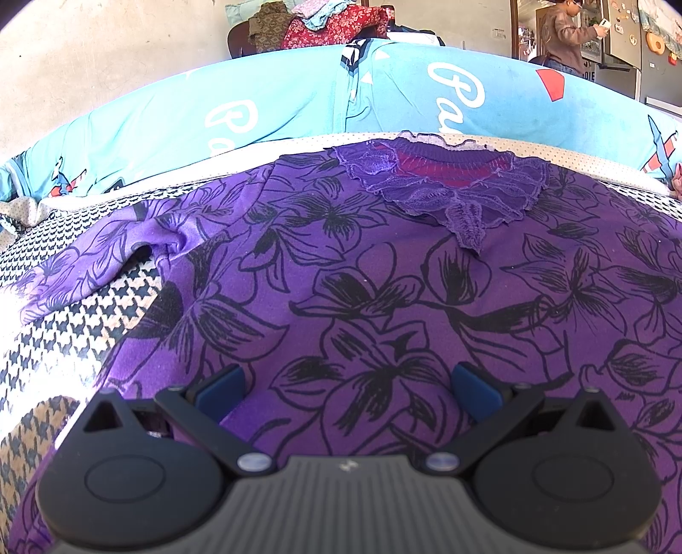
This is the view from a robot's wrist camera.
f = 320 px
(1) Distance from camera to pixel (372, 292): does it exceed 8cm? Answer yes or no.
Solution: Yes
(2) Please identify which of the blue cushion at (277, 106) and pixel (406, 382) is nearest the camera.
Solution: It's pixel (406, 382).
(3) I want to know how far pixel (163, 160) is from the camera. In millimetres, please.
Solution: 391mm from the camera.
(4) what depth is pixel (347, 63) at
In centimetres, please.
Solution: Looks like 35.8cm.
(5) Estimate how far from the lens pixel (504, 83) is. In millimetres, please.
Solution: Somewhere near 355mm.
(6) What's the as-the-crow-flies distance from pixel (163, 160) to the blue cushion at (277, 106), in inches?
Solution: I get 7.5in.
